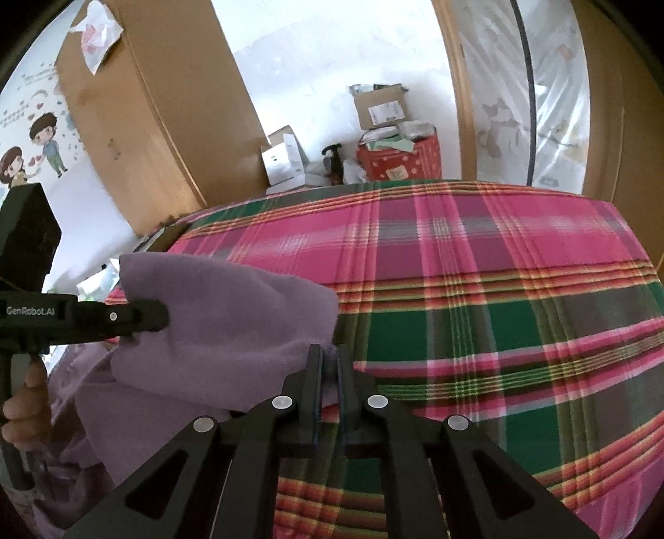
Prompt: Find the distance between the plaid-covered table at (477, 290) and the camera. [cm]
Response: It's 15.7cm away.

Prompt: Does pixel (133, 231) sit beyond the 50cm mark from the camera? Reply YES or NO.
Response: YES

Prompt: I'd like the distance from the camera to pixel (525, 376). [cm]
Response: 10.7cm.

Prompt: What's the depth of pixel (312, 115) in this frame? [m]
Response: Depth: 1.022m.

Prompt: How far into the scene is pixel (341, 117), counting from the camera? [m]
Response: The depth is 0.989m.

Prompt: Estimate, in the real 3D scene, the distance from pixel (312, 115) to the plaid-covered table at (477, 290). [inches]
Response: ~47.2in

